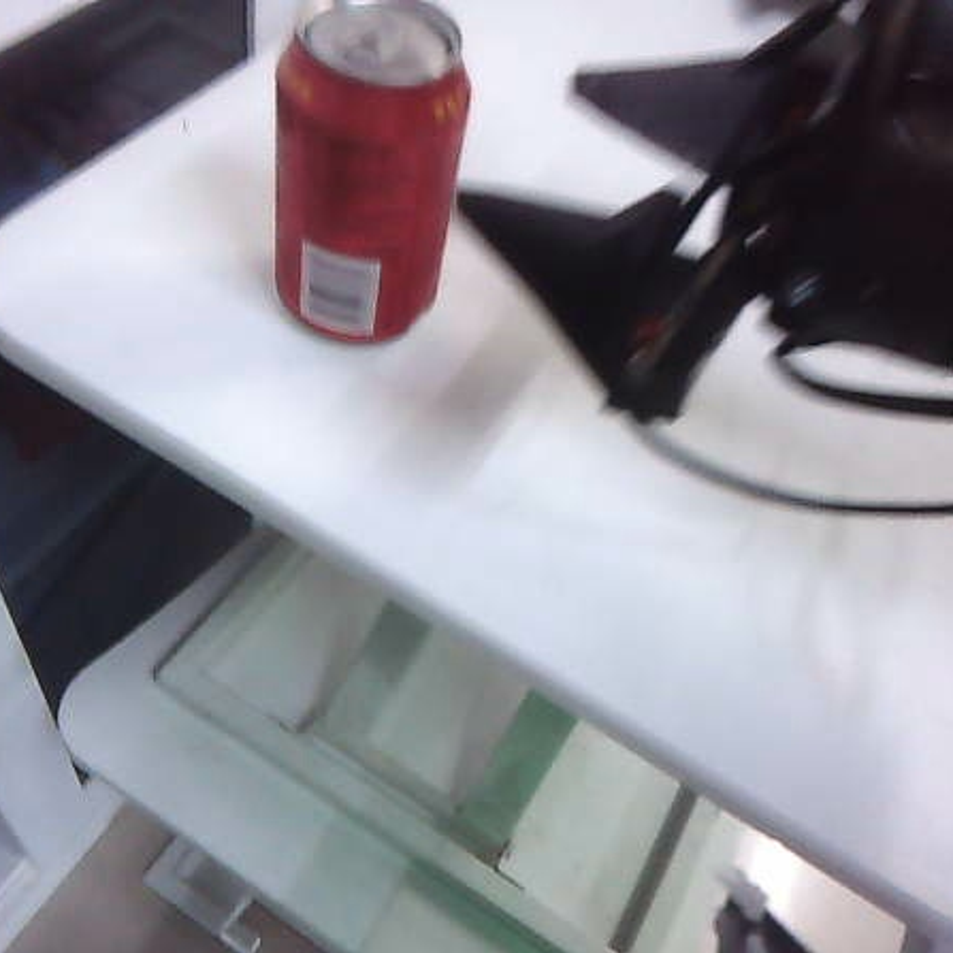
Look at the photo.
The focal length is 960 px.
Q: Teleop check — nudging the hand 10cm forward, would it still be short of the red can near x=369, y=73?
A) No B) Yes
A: B
